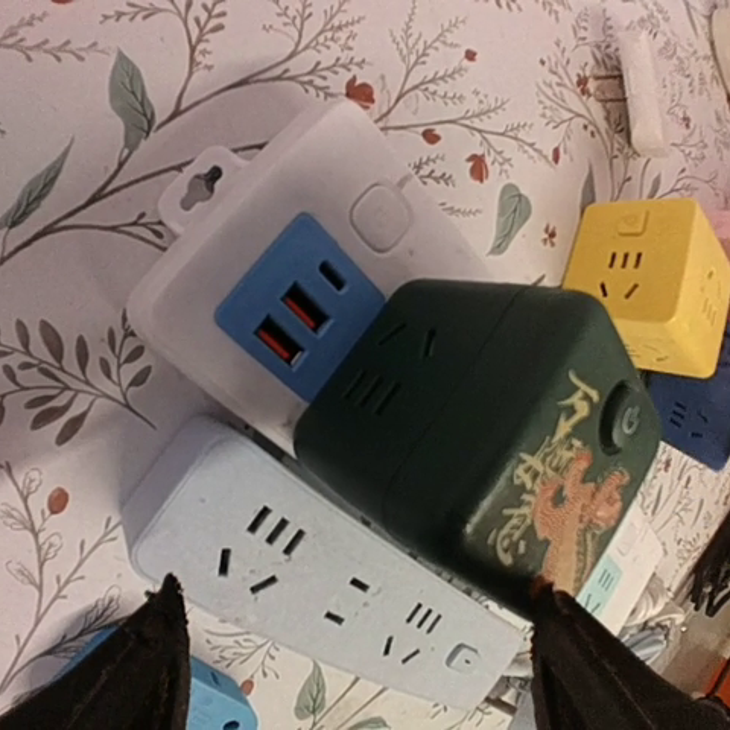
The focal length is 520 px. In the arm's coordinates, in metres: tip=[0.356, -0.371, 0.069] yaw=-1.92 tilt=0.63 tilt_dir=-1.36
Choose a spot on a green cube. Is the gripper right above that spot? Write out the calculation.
Green cube: pixel (484, 428)
Going straight down, the gripper lands at: (278, 542)
Offset right in the picture ≈ 0.013 m
Offset up in the picture ≈ 0.041 m
Picture right, in the arm's axes = (cos(yaw), sin(yaw)) = (cos(-1.92), sin(-1.92)) = (-0.342, -0.940)
Picture up, in the arm's axes = (-sin(yaw), cos(yaw)) = (0.940, -0.342)
Move = offset right * picture right + offset up * picture up = 0.013 * (-0.342, -0.940) + 0.041 * (0.940, -0.342) = (0.034, -0.026) m
Goal = tip + move = (0.356, -0.371) + (0.034, -0.026) = (0.390, -0.397) m
Length of the move = sqrt(0.034^2 + (-0.026)^2) = 0.043 m
Lined up (within 0.02 m)? 0.043 >= 0.02, so no
